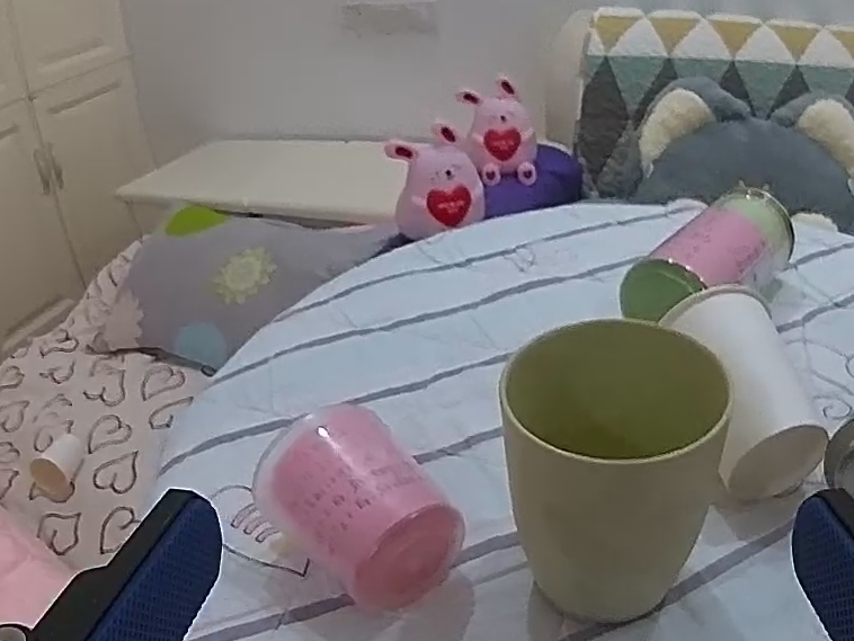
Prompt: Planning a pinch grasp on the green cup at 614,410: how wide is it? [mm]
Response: 67

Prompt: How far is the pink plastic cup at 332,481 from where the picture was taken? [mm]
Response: 249

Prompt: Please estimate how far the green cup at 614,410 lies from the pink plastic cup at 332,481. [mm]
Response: 110

